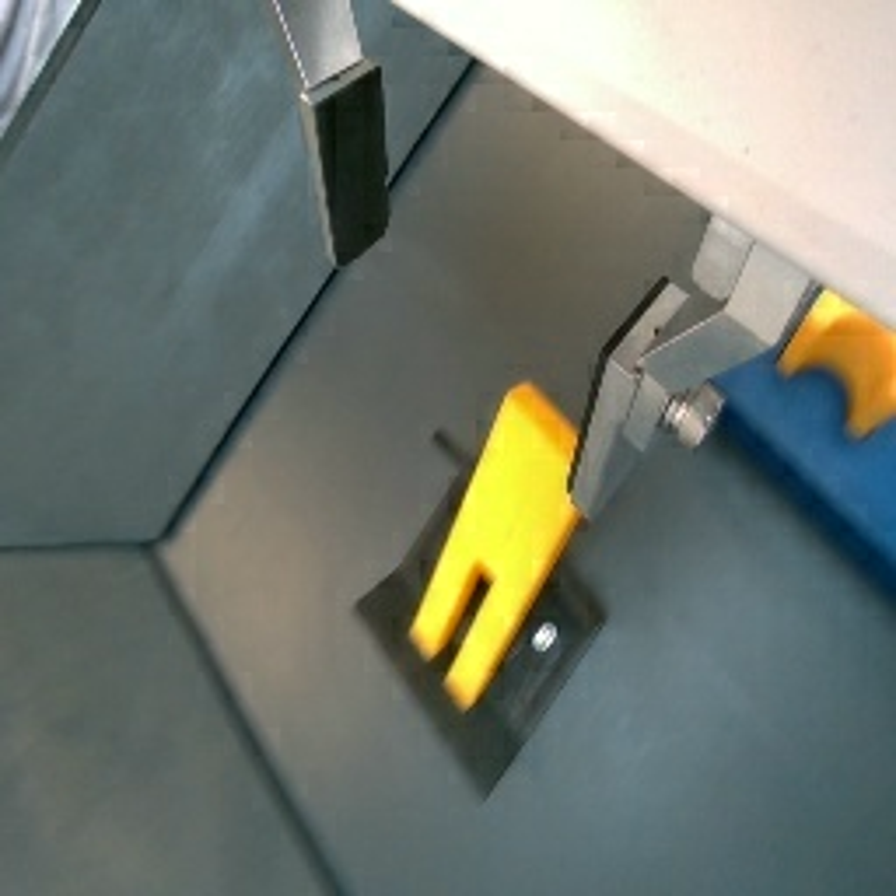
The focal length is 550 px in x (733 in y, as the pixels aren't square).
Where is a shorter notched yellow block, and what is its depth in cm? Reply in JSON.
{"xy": [516, 519], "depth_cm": 28.0}
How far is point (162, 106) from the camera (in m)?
0.39
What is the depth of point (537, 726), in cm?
34.4
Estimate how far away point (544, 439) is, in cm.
25.8
